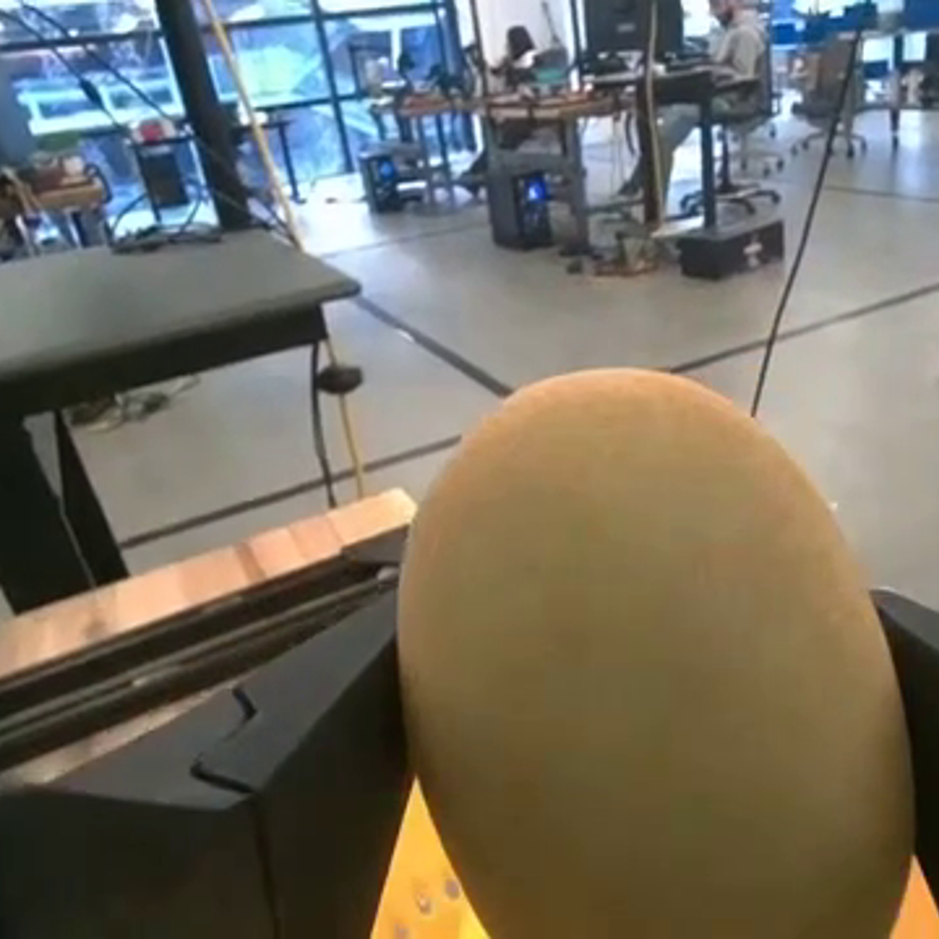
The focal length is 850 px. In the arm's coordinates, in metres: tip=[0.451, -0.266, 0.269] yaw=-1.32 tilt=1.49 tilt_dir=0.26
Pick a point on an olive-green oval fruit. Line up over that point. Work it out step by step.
Olive-green oval fruit: pixel (655, 653)
Spot straight below the gripper: (660, 618)
Error right in the image ≈ -0.002 m
Error up in the image ≈ -0.026 m
Image right, in the arm's axes = (cos(yaw), sin(yaw)) = (cos(-1.32), sin(-1.32)) = (0.248, -0.969)
Image up, in the arm's axes = (-sin(yaw), cos(yaw)) = (0.969, 0.248)
Move = error right × image right + error up × image up = -0.002 × (0.248, -0.969) + (-0.026) × (0.969, 0.248) = (-0.026, -0.005) m
Goal = tip + move = (0.451, -0.266) + (-0.026, -0.005) = (0.425, -0.271) m
Length of the move = √((-0.026)² + (-0.005)²) = 0.026 m
Lined up already (within 0.02 m)? 0.026 ≥ 0.02, so no
